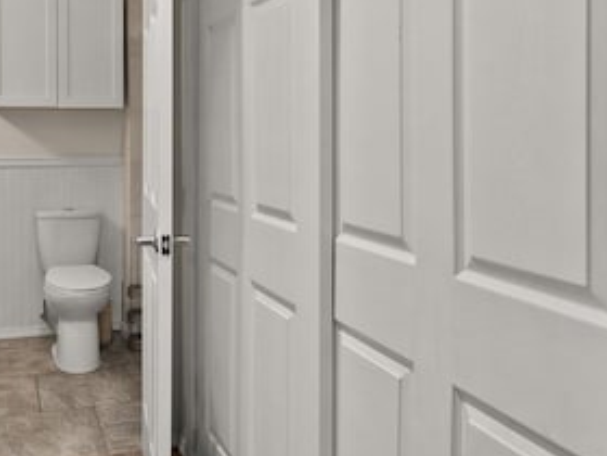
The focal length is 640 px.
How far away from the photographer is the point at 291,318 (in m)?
1.70

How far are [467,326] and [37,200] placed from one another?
309 cm

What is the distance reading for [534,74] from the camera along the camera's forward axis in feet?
3.22

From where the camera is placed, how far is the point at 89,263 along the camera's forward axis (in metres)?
3.61

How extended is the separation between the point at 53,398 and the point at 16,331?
2.99 feet

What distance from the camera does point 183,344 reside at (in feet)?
8.13

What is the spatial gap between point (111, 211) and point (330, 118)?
8.60 feet

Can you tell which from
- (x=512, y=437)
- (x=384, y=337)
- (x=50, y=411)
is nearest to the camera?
(x=512, y=437)

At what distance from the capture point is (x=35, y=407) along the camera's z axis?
2814mm

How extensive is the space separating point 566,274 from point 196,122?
5.15 ft

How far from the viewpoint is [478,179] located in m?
1.11

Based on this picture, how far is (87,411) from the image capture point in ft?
9.26

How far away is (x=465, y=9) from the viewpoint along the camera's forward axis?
42.9 inches

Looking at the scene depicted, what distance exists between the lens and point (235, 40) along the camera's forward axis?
1.90 metres

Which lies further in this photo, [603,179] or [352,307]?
[352,307]

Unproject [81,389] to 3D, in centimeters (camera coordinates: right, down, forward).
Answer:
(-107, 77, 304)

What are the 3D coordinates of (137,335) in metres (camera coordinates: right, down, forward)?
(-0.97, 0.62, 3.72)

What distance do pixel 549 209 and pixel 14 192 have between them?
328 cm

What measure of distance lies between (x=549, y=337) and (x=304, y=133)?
0.74 metres

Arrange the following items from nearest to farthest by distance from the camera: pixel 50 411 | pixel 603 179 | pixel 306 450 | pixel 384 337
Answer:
pixel 603 179, pixel 384 337, pixel 306 450, pixel 50 411

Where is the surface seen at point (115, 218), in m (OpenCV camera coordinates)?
(-1.15, -0.06, 3.81)

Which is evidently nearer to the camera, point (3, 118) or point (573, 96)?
point (573, 96)

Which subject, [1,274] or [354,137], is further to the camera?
[1,274]
